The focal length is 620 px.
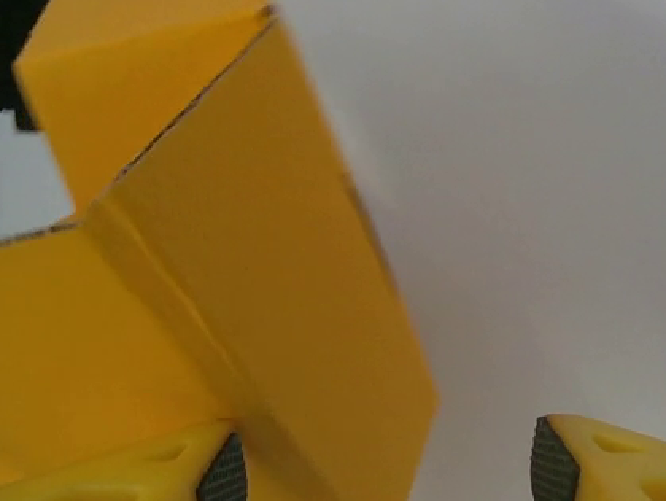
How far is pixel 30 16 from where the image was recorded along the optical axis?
0.188 m

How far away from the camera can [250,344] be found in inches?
3.72

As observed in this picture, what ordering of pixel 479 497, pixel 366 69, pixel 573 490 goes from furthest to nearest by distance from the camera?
1. pixel 366 69
2. pixel 479 497
3. pixel 573 490

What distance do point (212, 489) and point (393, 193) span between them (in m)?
0.253

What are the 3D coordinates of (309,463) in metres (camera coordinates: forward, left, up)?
(0.105, 0.004, -0.035)

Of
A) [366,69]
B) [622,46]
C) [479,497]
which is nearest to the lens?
[479,497]

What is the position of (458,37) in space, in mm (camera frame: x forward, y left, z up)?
(349, -73, 124)

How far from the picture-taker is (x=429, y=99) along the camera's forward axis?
33.9 cm

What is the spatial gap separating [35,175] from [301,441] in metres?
0.444

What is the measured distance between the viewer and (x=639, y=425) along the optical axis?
0.740 feet

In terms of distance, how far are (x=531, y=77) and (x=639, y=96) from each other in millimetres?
56

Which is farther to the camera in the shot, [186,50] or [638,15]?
[638,15]

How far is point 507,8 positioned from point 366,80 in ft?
0.301

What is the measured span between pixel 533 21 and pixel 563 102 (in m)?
0.061

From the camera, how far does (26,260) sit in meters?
0.083

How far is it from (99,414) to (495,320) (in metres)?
0.200

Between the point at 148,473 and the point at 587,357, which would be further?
the point at 587,357

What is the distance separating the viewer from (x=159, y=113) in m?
0.107

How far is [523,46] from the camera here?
1.061 feet

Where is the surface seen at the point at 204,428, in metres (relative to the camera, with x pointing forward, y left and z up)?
(0.090, 0.018, -0.025)

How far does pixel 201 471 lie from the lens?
3.10 inches

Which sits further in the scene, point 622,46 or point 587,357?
point 622,46

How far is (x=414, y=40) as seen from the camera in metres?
0.364
